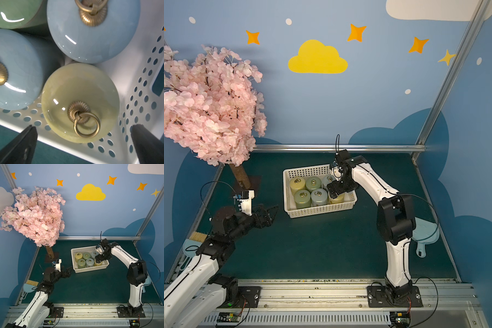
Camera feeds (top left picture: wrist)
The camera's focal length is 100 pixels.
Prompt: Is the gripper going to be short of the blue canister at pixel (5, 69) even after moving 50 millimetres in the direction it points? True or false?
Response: False.

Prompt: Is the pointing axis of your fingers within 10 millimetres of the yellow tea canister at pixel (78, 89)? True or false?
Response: False.

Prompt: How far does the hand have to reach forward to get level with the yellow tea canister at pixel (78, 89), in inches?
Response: 0.7 inches.

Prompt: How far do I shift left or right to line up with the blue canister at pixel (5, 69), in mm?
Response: 71 millimetres to the left.

